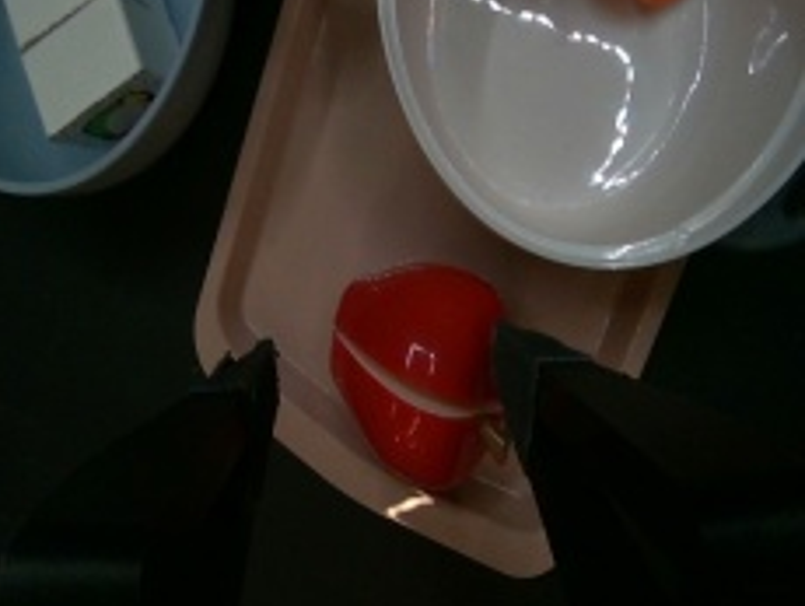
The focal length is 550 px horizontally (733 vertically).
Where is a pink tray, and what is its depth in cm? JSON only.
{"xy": [334, 187], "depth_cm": 22.8}
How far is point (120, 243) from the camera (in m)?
0.249
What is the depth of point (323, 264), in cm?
23.1
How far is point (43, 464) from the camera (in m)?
0.265
